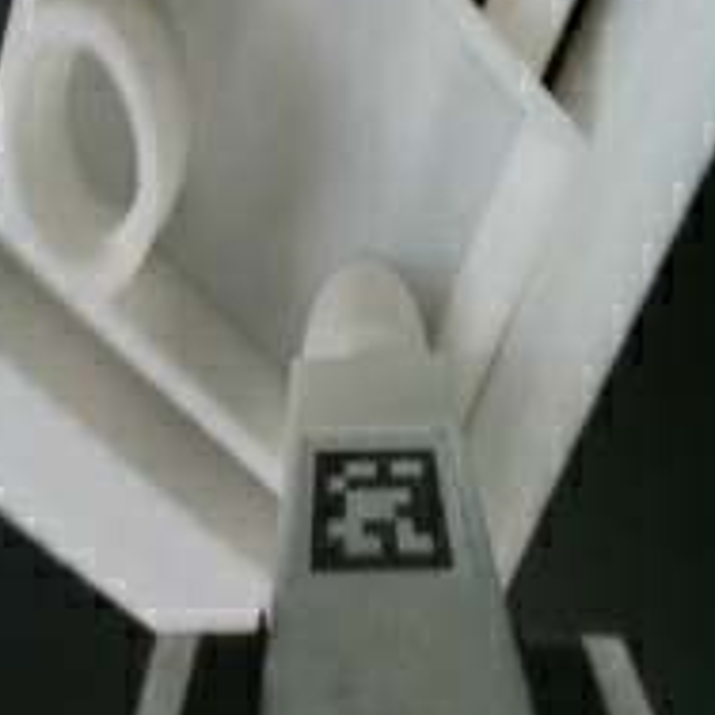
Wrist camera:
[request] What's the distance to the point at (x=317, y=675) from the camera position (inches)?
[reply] 2.7
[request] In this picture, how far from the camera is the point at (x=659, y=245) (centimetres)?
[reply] 12.3
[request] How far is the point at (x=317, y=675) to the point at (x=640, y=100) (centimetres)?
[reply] 9.1
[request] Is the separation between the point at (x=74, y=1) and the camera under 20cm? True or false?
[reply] true
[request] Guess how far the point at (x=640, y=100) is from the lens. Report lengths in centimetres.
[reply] 11.8
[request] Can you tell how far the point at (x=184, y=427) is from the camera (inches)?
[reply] 5.7
